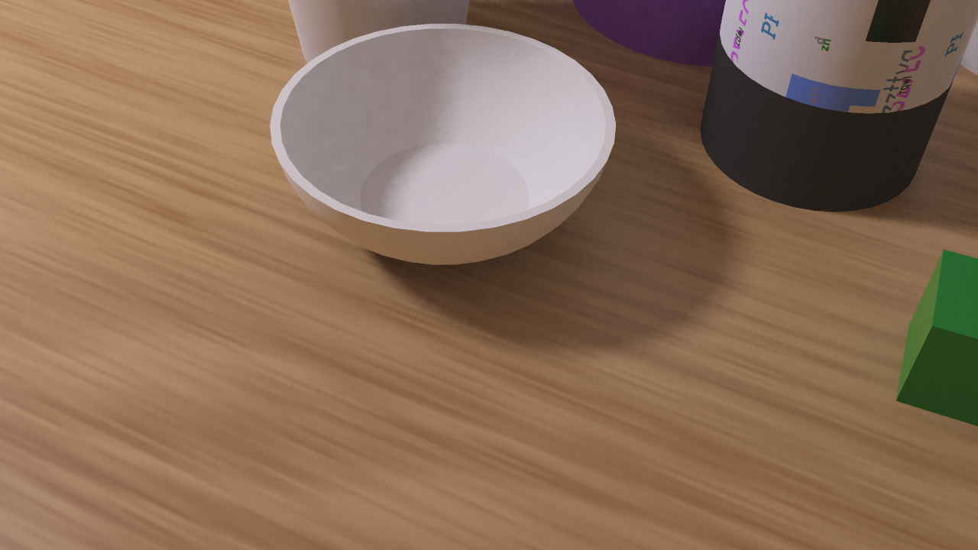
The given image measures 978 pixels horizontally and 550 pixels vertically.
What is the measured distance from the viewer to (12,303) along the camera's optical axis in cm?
30.6

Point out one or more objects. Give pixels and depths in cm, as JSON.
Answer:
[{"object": "bowl", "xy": [442, 140], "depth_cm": 35.8}]

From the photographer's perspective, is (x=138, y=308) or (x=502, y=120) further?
(x=502, y=120)

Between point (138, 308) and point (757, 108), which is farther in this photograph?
point (757, 108)

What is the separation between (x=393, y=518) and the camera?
10.14 inches

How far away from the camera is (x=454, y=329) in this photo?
302mm

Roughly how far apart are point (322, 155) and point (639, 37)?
0.142 meters

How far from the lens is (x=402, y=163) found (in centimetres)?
35.0

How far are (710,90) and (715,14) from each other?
0.147 ft

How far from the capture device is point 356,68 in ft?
1.137

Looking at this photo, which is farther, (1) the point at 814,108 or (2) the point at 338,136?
(2) the point at 338,136

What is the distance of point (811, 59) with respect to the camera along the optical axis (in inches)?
12.09

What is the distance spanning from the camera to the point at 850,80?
307 mm

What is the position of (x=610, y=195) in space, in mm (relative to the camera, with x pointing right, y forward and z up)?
(41, 346, 26)

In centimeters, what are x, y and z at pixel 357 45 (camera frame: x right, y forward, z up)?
(-4.4, 34.3, 7.6)

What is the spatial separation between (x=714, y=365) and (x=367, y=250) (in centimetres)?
11.1

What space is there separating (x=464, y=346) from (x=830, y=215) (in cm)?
13.3

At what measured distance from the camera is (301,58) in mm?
400
